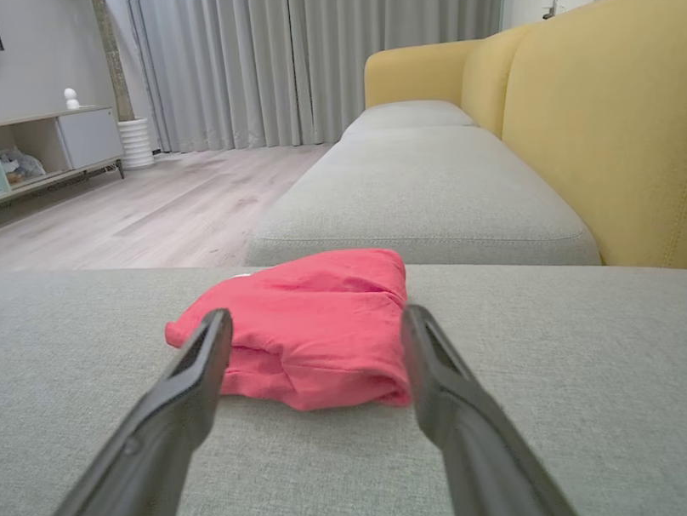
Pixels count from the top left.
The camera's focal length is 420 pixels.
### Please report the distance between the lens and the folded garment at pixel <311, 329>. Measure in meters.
0.250 m.

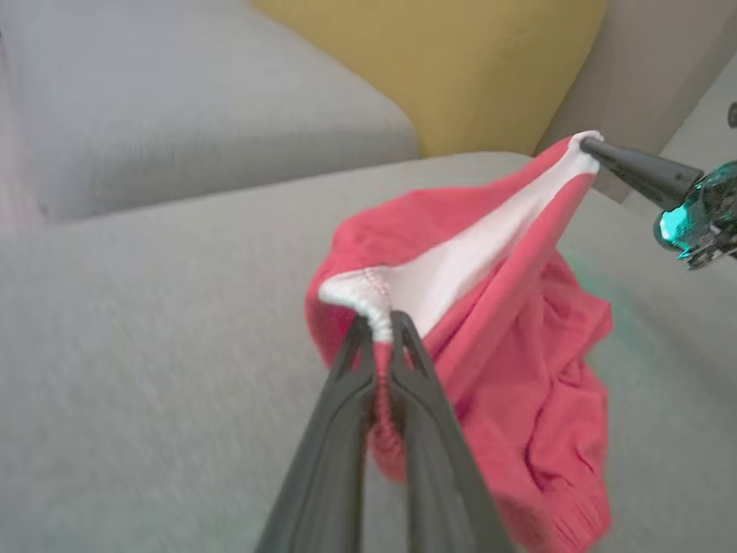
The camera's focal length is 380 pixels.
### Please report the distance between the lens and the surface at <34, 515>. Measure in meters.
0.139 m.

